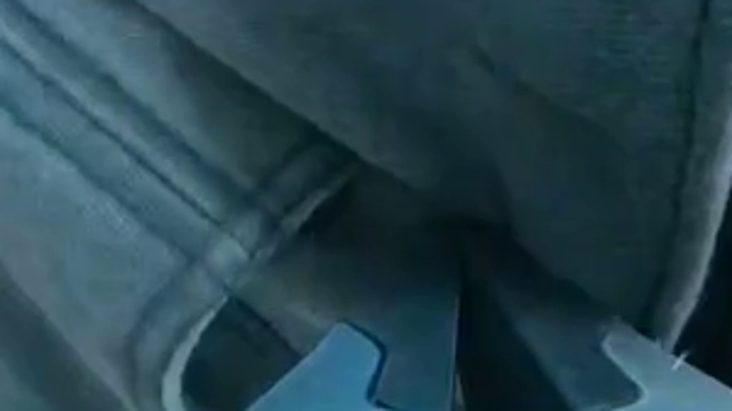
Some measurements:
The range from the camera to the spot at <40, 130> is 10.9 cm.
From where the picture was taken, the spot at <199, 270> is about 10.4 cm away.
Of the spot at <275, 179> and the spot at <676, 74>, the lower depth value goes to the spot at <676, 74>.
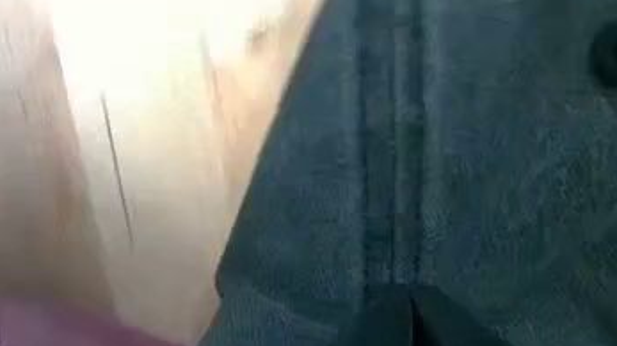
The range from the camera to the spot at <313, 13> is 11.7 cm.
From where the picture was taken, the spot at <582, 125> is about 9.7 cm away.
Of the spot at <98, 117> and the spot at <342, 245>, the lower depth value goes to the spot at <342, 245>.
